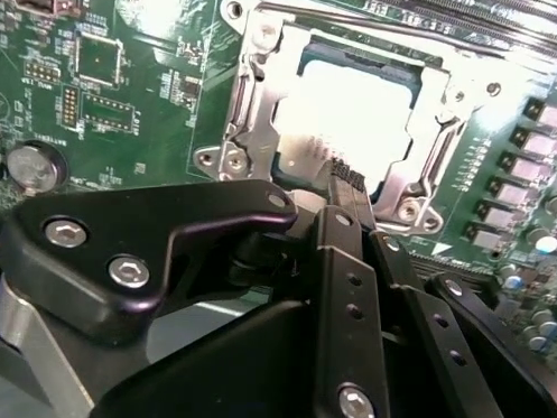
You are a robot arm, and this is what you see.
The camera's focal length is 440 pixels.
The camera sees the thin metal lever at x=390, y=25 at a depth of 14.7 cm.
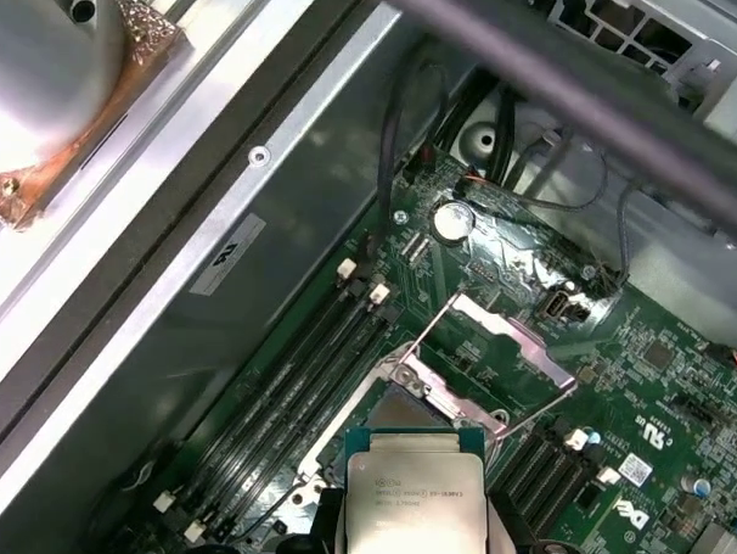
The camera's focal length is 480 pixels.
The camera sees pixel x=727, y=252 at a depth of 26.3 cm.
